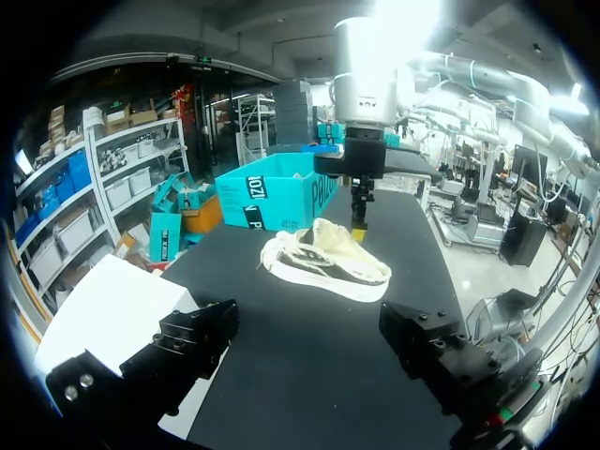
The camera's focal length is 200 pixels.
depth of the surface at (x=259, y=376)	0.22 metres.
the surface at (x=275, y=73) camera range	3.31 metres.
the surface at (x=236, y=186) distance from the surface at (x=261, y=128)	3.33 metres.
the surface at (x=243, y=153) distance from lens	3.48 metres.
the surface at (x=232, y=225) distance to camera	0.60 metres.
